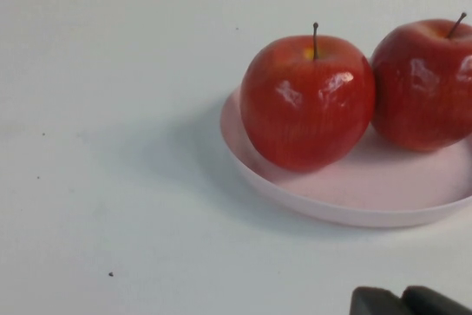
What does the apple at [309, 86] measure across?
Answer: approximately 8.0 cm
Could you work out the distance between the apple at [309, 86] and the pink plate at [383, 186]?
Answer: approximately 8.6 cm
